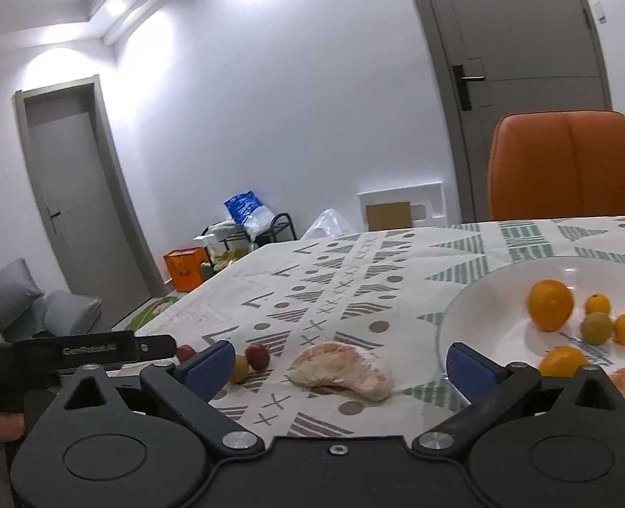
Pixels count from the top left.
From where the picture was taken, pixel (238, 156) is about 2.08 metres away.
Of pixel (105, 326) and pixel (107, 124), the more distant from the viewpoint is pixel (107, 124).
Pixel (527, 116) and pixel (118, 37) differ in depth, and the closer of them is pixel (527, 116).
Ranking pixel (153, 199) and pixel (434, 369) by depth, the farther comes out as pixel (153, 199).
